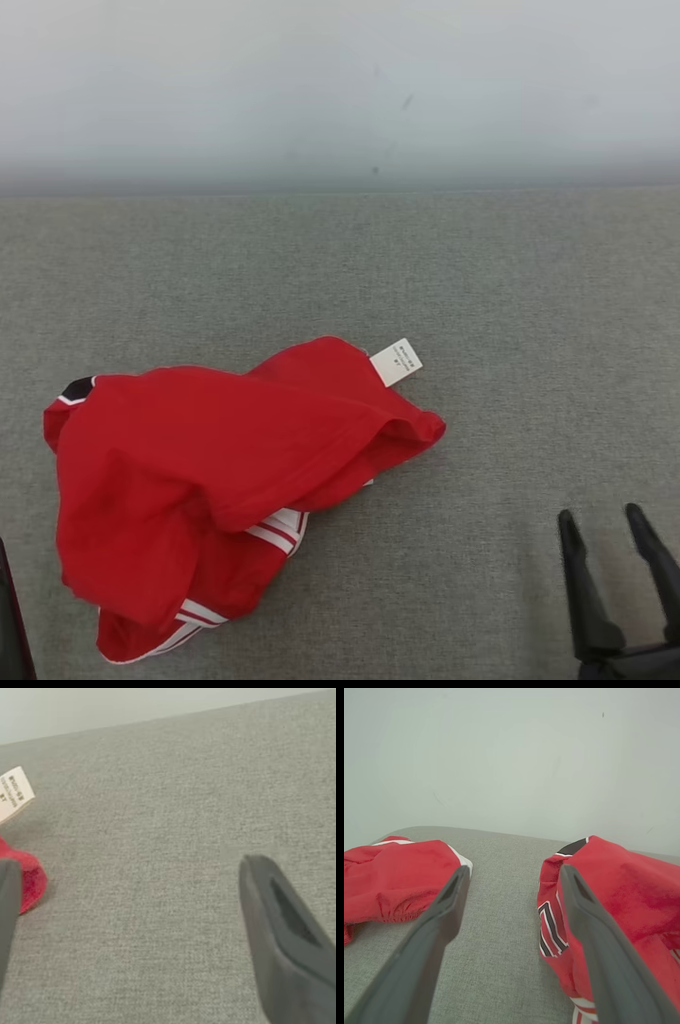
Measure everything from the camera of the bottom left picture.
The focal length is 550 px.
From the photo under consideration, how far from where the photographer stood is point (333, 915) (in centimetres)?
20.7

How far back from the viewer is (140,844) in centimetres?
26.8

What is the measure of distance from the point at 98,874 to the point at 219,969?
8.4 centimetres

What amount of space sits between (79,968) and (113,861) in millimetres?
65

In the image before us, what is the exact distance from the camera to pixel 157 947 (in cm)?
21.2

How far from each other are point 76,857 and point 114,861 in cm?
2.2

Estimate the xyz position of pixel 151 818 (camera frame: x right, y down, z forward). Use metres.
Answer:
(-0.008, -0.020, 0.287)

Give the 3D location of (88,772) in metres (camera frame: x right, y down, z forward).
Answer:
(-0.051, -0.055, 0.354)

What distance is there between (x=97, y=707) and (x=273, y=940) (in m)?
0.556

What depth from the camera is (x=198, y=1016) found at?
18.5cm

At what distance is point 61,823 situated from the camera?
30.1cm

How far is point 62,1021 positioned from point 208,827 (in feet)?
0.388

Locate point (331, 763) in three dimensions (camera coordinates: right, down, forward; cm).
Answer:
(8.8, -5.0, 29.7)

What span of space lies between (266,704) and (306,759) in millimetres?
119

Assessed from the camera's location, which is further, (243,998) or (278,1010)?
(243,998)

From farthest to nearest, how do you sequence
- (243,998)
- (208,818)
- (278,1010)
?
(208,818), (243,998), (278,1010)

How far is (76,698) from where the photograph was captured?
0.603 metres

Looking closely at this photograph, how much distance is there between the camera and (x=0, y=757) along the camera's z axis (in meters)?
0.420

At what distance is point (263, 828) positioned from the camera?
0.848 ft

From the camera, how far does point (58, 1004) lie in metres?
0.200

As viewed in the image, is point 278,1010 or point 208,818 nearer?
point 278,1010

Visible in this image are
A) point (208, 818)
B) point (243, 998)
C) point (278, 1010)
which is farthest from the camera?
point (208, 818)
